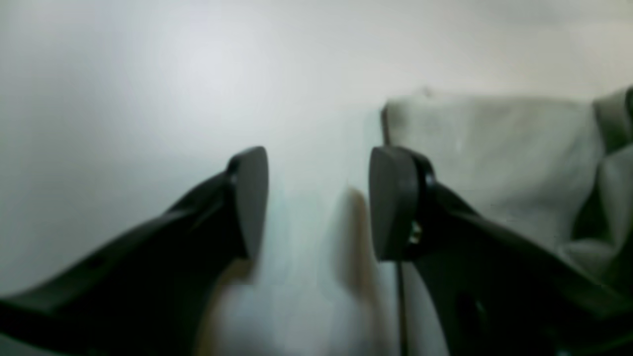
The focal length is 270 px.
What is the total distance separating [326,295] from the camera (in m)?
0.130

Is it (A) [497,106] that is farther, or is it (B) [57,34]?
(A) [497,106]

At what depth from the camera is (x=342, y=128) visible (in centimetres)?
13.9

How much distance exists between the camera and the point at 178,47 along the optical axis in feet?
0.384

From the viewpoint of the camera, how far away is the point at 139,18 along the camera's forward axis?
0.114 meters

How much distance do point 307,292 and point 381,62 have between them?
0.128m

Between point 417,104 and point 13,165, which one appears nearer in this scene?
point 13,165

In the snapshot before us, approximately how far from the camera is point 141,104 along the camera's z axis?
11.1cm

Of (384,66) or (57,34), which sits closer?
(57,34)

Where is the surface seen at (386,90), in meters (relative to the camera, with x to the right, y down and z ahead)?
(0.036, -0.050, 0.150)

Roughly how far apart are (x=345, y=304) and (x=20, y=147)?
14.7 centimetres

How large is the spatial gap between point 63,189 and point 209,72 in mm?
73

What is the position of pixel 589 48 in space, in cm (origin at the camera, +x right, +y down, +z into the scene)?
(22.5, -11.1, 22.0)

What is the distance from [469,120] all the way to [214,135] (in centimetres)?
14.8

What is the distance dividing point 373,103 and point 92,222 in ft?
0.449

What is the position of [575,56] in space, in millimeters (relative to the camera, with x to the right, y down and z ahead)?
(205, -101, 212)

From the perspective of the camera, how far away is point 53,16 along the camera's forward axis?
105mm

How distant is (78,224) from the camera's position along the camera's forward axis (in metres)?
0.102

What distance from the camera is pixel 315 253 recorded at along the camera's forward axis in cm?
13.0

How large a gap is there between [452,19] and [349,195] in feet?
0.445

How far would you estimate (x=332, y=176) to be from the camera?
0.135 m
